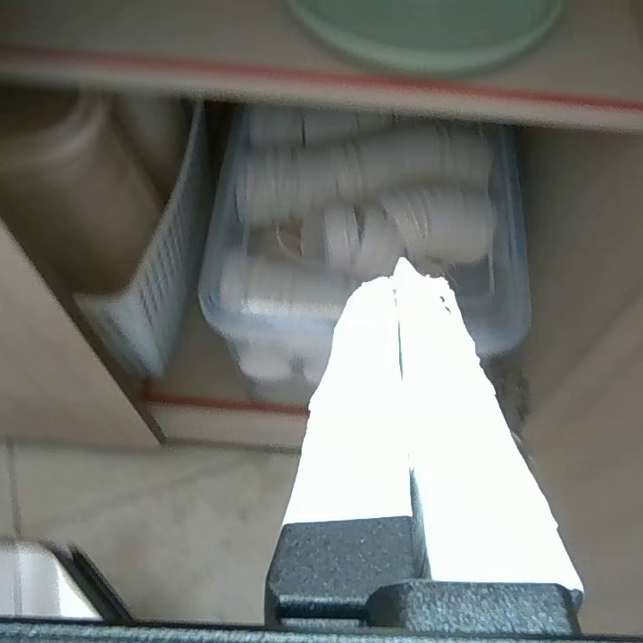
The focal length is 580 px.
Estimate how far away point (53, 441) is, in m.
0.758
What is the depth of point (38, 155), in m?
0.462
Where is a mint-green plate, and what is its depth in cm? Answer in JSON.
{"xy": [415, 37], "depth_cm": 41.1}
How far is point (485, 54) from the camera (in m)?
0.376
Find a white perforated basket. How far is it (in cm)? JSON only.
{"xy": [134, 315], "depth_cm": 59.1}
